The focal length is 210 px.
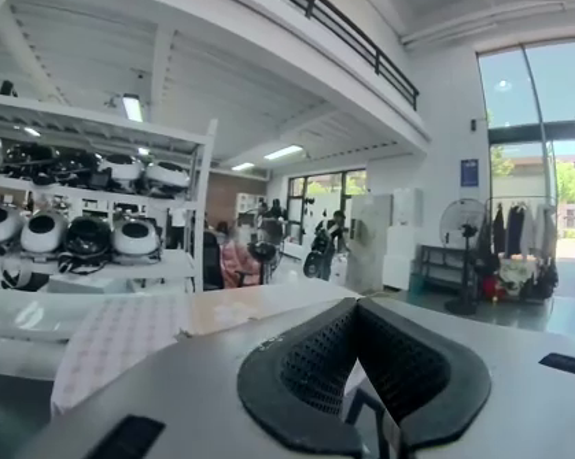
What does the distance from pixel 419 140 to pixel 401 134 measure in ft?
2.109

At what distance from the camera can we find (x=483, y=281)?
2.145 metres

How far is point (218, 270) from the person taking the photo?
2558 mm

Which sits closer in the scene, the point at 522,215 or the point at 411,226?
the point at 522,215

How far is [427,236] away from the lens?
10.019 feet

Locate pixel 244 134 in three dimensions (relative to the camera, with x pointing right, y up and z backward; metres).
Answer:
(-0.933, 1.877, -4.067)

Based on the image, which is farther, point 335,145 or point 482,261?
point 335,145

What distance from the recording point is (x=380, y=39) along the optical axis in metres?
2.459

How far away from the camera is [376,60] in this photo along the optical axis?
2260 mm

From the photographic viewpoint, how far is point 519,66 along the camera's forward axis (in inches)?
56.11

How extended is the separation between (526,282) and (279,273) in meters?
4.658

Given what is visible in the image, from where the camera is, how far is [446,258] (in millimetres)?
2708

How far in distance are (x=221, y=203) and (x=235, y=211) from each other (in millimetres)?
486

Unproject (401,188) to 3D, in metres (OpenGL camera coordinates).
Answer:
(2.116, 0.751, -3.450)

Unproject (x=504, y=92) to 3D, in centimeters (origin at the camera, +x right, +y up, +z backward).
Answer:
(355.8, 230.7, -178.6)

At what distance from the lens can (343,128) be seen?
323.0 centimetres

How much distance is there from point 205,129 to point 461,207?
4.906 meters

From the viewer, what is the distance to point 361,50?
2154mm

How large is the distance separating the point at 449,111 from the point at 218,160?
5.900 meters

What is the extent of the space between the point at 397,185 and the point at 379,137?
100.7 cm

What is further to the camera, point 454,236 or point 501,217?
point 454,236
